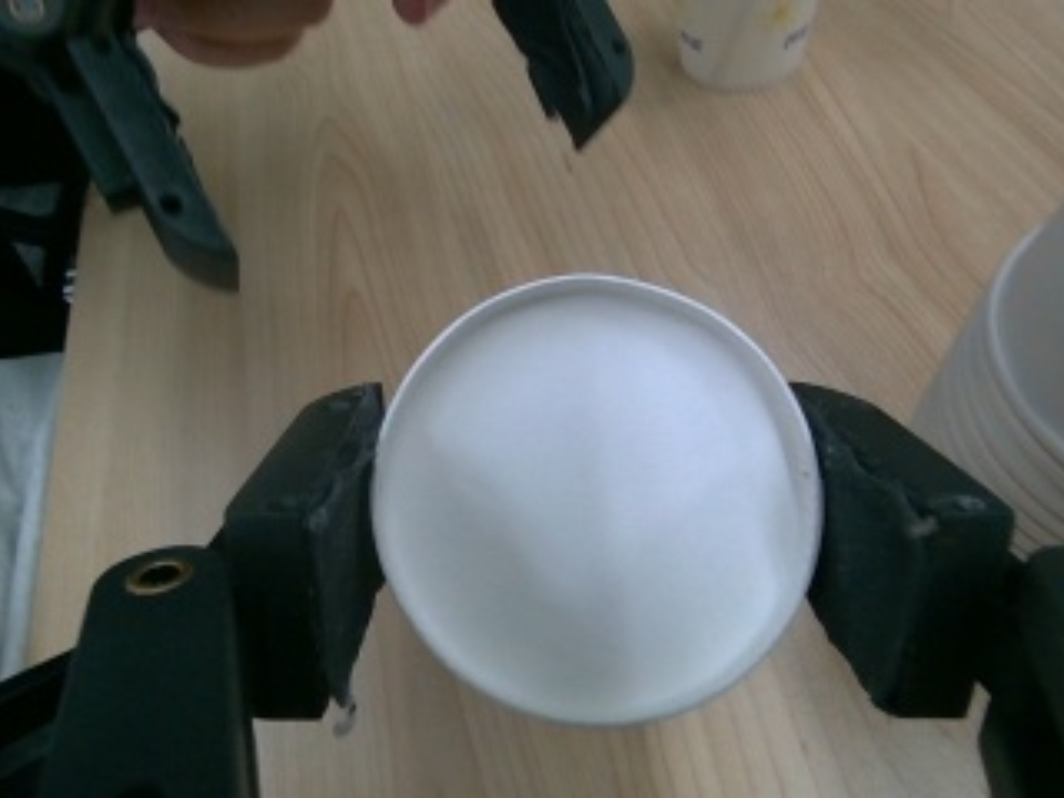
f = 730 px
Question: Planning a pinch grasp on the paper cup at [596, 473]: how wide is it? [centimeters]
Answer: 4.7 centimeters

